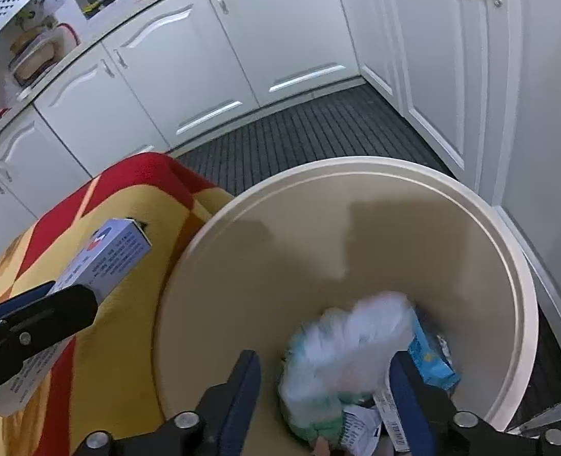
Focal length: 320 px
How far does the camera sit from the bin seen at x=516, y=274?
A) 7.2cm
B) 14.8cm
B
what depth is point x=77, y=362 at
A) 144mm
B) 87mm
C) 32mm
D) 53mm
A
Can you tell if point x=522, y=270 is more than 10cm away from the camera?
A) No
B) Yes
B
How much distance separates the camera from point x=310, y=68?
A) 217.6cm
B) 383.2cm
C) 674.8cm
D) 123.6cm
D
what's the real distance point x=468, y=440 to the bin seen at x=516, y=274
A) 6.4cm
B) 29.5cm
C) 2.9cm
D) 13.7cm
D
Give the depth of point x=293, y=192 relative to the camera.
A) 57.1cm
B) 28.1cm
B
